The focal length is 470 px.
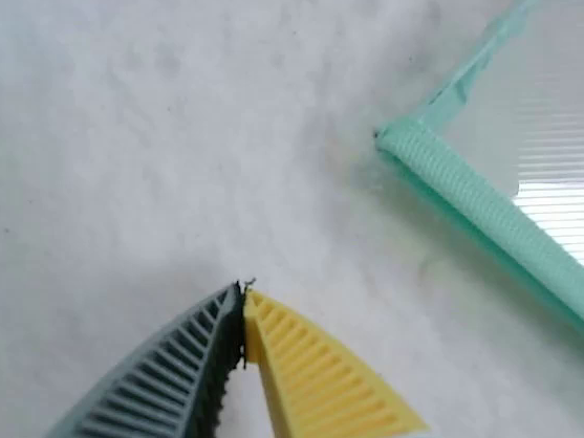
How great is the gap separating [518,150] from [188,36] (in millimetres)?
117

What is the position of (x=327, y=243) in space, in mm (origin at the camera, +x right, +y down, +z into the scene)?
(11, 8, 152)

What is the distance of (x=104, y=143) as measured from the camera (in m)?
0.160

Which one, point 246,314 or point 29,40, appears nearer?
point 246,314

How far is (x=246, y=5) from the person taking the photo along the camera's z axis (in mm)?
166

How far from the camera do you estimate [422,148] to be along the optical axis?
0.138 metres

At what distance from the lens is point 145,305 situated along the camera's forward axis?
15.1 centimetres

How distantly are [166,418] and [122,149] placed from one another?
0.339ft

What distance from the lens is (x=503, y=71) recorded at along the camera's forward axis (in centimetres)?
15.8

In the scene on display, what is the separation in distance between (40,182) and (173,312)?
0.212 ft

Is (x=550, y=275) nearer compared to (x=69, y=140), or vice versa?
(x=550, y=275)

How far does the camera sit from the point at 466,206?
0.450 ft

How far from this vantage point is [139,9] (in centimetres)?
16.8

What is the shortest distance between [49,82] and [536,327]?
0.179 meters

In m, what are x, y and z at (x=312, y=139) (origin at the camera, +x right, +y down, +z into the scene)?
(0.007, -0.026, 0.157)

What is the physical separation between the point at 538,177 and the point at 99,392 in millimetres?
138

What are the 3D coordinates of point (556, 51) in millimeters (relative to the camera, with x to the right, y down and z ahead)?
(86, -55, 158)

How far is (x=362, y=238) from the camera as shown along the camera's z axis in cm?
15.1

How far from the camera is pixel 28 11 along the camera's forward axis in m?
0.170

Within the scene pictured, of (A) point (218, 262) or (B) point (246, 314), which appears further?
(A) point (218, 262)

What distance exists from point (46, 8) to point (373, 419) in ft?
0.571
